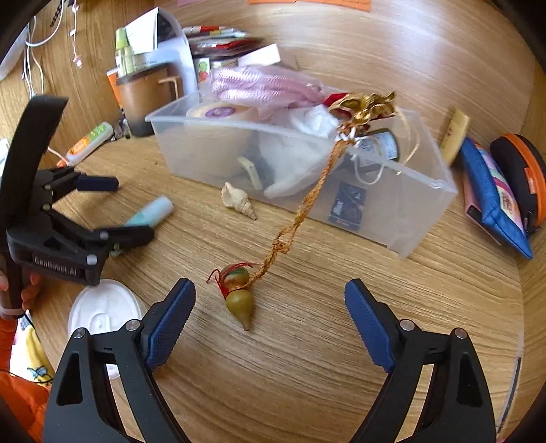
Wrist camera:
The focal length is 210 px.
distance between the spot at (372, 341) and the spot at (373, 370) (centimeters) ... 5.4
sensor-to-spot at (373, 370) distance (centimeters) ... 9.7
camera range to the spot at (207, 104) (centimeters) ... 18.3
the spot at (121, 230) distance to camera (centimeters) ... 12.9
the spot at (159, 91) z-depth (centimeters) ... 24.4
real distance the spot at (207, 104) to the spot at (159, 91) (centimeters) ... 14.8
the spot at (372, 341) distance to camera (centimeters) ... 7.1
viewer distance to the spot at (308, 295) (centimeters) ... 13.4
